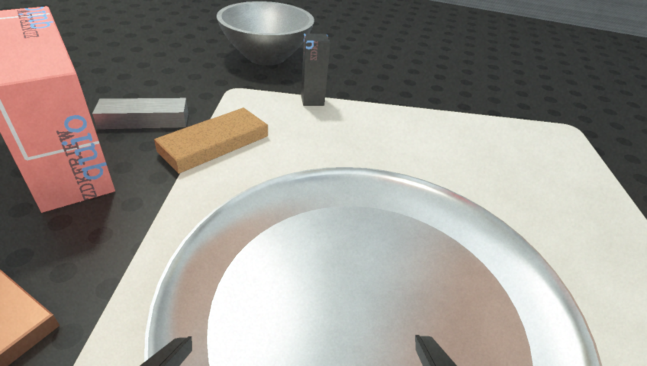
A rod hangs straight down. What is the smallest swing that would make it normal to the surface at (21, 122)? approximately 90 degrees
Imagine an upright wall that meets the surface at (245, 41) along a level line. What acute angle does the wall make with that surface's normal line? approximately 65 degrees
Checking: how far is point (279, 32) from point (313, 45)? approximately 14.1 centimetres
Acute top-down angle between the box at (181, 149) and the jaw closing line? approximately 44 degrees
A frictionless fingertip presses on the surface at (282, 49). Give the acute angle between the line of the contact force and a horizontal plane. approximately 32 degrees
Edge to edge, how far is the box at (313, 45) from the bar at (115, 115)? approximately 9.8 centimetres
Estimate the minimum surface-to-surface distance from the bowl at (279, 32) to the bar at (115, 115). approximately 8.9 centimetres
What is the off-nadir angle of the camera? approximately 50 degrees
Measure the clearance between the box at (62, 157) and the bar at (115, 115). approximately 0.4 centimetres
